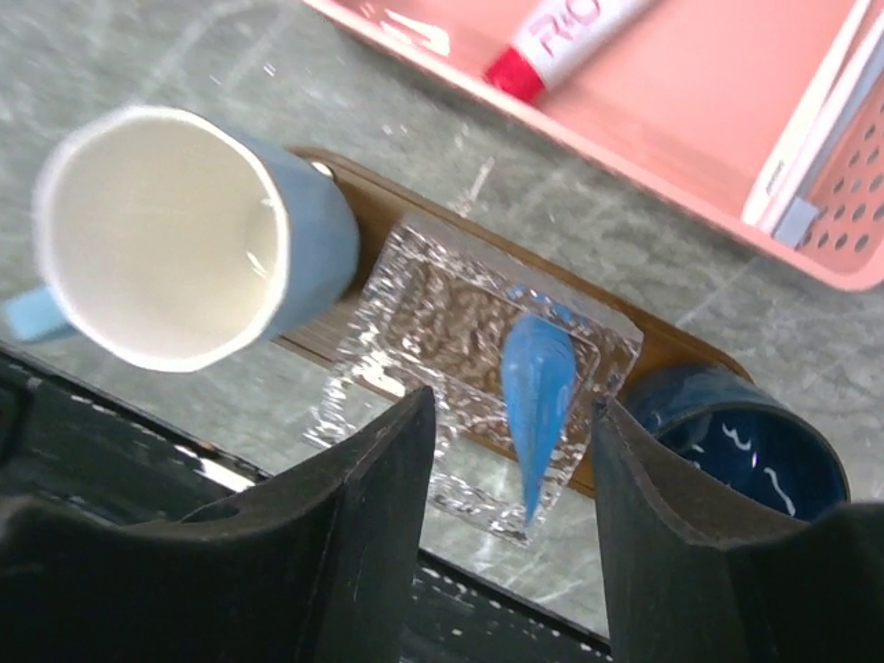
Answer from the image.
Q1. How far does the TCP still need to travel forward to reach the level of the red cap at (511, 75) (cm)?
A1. 19.4 cm.

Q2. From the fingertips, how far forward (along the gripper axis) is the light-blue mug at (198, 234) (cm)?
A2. 11.1 cm.

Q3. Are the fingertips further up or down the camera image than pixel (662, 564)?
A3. In the camera image, the fingertips appear further up.

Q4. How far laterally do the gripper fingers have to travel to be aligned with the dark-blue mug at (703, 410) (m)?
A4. It comes to 0.069 m right.

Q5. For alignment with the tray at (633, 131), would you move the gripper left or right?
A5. That's right.

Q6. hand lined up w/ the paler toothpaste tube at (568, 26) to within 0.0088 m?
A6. No.

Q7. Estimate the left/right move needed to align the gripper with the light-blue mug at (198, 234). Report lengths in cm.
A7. I'd say 13.6 cm left.

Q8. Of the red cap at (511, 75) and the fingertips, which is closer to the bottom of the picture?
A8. The fingertips are nearer the bottom of the picture than the red cap at (511, 75).

